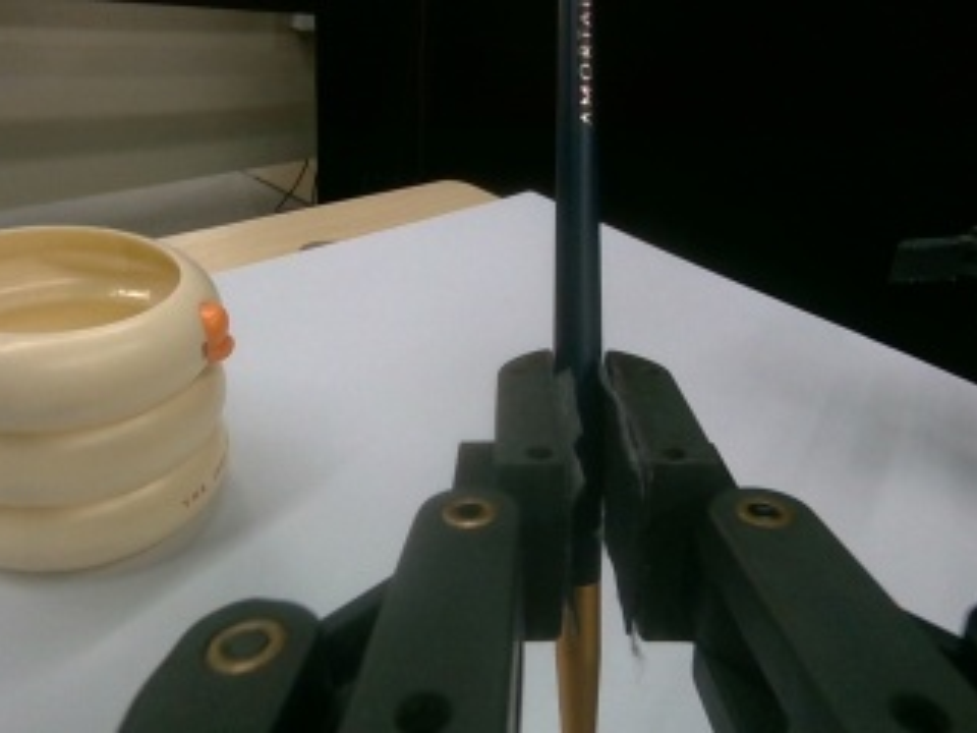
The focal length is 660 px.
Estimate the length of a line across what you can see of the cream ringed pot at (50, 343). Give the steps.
True size ≈ 12.5 cm
Edges: (50, 227), (50, 569)
Size in pixels = 569 - 227 = 342 px
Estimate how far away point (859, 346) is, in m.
0.54
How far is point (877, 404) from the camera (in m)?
0.47
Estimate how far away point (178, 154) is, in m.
1.58
